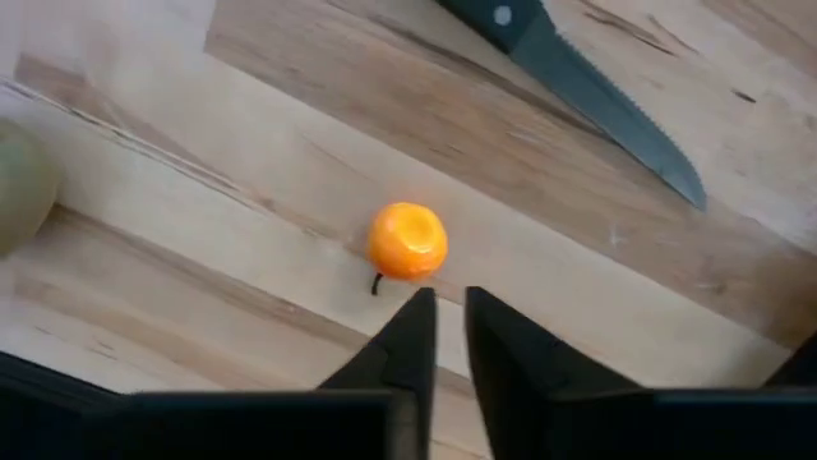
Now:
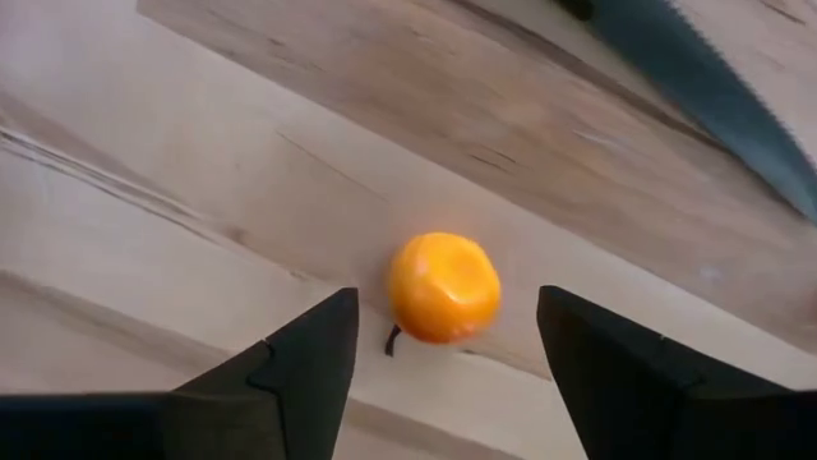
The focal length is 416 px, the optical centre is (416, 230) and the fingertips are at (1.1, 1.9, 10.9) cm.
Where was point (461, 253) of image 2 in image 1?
[418, 217]
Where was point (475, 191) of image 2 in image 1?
[435, 174]
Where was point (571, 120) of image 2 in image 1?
[504, 124]
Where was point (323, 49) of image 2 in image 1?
[324, 73]
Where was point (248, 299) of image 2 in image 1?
[275, 250]
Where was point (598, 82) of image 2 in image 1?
[523, 97]
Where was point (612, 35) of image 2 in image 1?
[529, 63]
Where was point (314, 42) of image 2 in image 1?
[318, 69]
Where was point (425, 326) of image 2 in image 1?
[392, 267]
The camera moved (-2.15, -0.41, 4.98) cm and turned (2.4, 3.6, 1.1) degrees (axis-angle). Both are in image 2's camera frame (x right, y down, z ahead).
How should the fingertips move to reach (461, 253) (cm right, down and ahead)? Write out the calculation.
Same point in image 1: (418, 217)
Lens distortion: small
With the camera's turn undone = (418, 217) rotated by (-2.4, -3.6, -1.1) degrees = (392, 235)
Disparity in x = 392 − 461 = -69 px
Pixels from centre = 392 − 416 = -24 px
Depth = (focal length × move right − pixels from centre × move ahead) / disparity = (416 × (-2.15) − (-24) × 4.98) / (-69) = (-894.4 − (-119.52)) / (-69) = -774.88 / (-69) = 11.2 cm
Right of the camera = (x − centre x) × depth / focal length = (461 − 416) × 11.2 / 416 = 1.2 cm
Down from the camera = (y − centre y) × depth / focal length = (253 − 230) × 11.2 / 416 = 0.6 cm
From the fingertips = (right, down, depth) − fingertips = (1.2, 0.6, 11.2) − (1.1, 1.9, 10.9) = (0.1, -1.3, 0.3) cm
Between the fingers? maybe
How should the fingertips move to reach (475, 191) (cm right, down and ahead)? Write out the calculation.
Same point in image 1: (435, 174)
Lens distortion: small
With the camera's turn undone = (435, 174) rotated by (-2.4, -3.6, -1.1) degrees = (408, 192)
Disparity in x = 408 − 475 = -67 px
Pixels from centre = 408 − 416 = -8 px
Depth = (focal length × move right − pixels from centre × move ahead) / disparity = (416 × (-2.15) − (-8) × 4.98) / (-67) = (-894.4 − (-39.84)) / (-67) = -854.56 / (-67) = 12.8 cm
Right of the camera = (x − centre x) × depth / focal length = (475 − 416) × 12.8 / 416 = 1.8 cm
Down from the camera = (y − centre y) × depth / focal length = (191 − 230) × 12.8 / 416 = -1.2 cm
From the fingertips = (right, down, depth) − fingertips = (1.8, -1.2, 12.8) − (1.1, 1.9, 10.9) = (0.7, -3.1, 1.9) cm
Between the fingers? no
